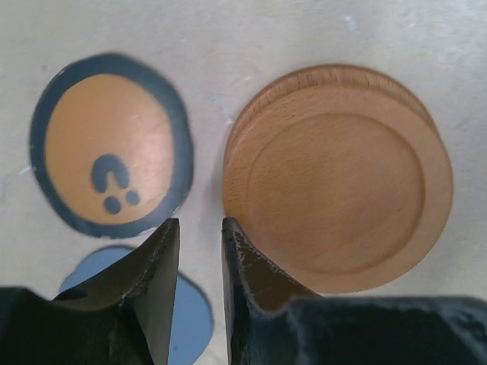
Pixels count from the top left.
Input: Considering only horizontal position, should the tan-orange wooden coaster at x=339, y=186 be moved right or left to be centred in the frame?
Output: left
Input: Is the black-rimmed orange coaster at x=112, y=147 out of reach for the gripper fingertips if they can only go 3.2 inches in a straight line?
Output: no
